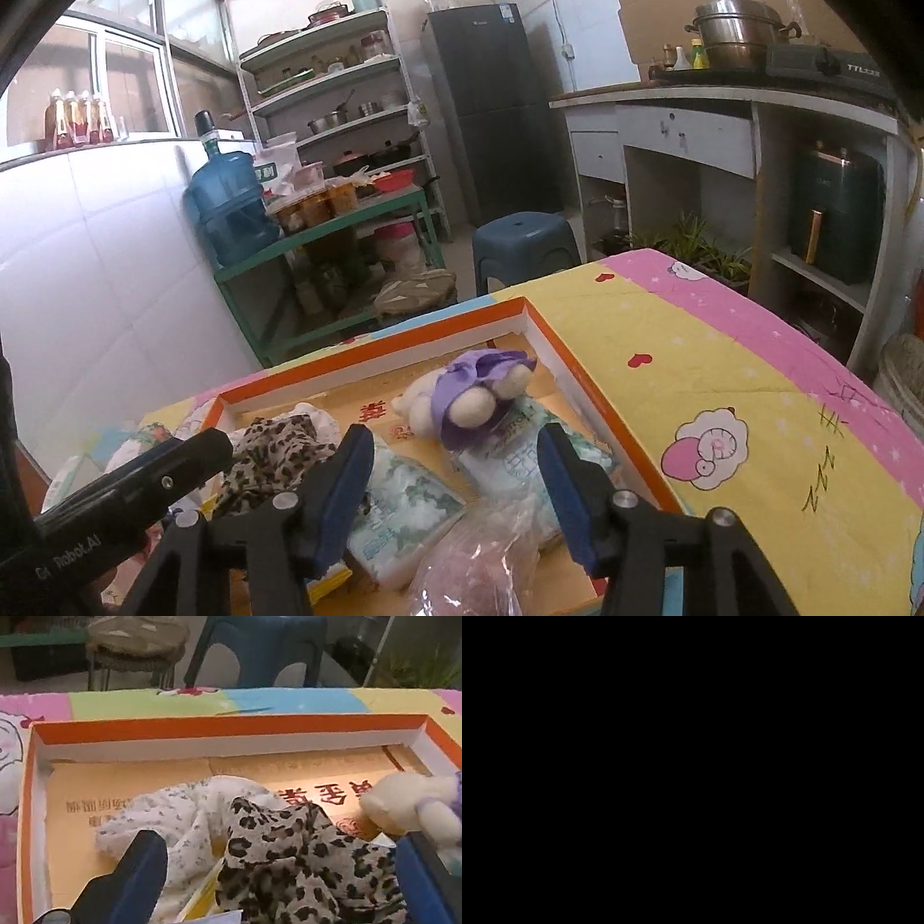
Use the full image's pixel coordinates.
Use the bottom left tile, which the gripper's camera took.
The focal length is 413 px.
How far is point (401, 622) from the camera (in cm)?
120.1
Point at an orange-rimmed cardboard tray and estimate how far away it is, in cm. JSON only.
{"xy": [225, 727], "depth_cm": 25.8}
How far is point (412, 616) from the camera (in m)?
1.202
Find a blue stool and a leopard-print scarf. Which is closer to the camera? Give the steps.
Blue stool: pixel (259, 633), depth ≈ 98.7 cm
Leopard-print scarf: pixel (326, 912), depth ≈ 13.2 cm
Comparison: 13.2 < 98.7
Answer: leopard-print scarf
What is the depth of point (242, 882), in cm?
13.9
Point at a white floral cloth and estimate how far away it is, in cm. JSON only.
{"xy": [173, 813], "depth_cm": 18.0}
